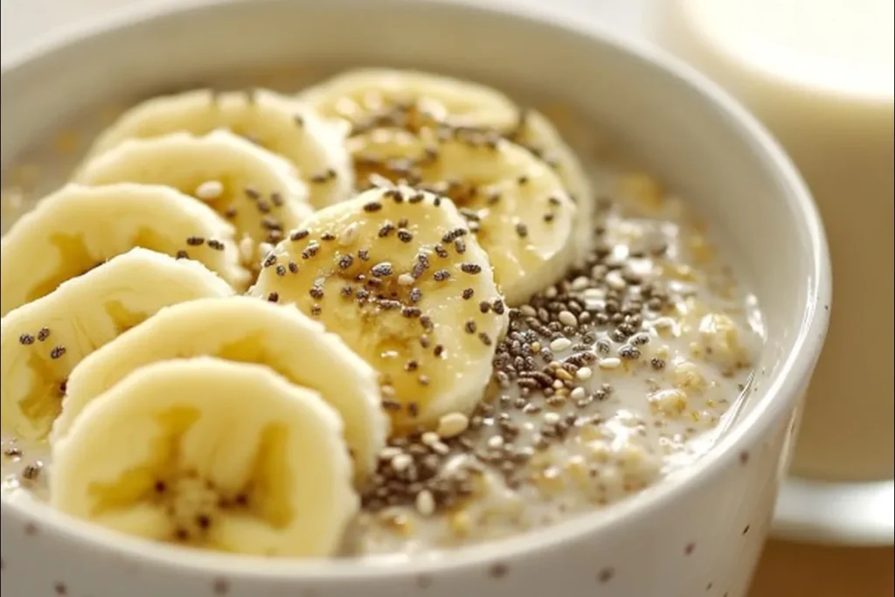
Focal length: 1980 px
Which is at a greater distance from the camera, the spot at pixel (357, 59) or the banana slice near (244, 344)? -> the spot at pixel (357, 59)
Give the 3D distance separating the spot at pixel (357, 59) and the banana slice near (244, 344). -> approximately 8.8 cm
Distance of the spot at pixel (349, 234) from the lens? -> approximately 22.5 cm
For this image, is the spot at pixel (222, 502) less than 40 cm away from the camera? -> yes
